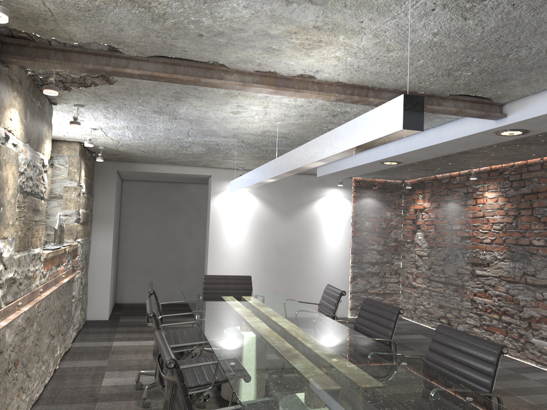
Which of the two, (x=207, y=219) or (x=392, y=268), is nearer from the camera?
(x=392, y=268)

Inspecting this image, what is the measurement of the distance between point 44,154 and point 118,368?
2.07 meters

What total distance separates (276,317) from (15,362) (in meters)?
1.60

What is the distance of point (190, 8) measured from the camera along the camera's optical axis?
1852 millimetres

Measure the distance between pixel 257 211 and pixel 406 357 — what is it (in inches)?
188

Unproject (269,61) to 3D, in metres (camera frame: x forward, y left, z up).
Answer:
(2.40, 0.02, 0.73)

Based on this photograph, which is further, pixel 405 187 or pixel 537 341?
pixel 405 187

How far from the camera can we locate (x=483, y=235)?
4.43 meters

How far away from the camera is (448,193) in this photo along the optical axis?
16.3 ft

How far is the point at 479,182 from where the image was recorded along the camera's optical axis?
14.8 feet

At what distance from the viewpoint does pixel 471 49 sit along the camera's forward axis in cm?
215

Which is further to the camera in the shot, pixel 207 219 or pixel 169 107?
pixel 207 219

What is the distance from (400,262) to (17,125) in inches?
179

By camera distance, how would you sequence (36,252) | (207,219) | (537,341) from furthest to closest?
(207,219)
(537,341)
(36,252)

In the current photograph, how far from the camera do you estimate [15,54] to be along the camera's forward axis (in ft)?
7.52

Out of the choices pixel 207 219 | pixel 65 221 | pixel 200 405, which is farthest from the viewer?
pixel 207 219

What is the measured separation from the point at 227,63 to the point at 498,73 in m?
1.40

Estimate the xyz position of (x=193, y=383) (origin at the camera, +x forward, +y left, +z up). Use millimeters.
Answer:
(2603, 439, -982)

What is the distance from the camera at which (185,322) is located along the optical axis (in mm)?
3096

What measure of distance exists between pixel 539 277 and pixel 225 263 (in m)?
4.11

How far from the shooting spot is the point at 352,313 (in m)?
7.09

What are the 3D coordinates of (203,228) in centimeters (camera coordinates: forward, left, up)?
(807, 120, -40)

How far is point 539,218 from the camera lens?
381cm
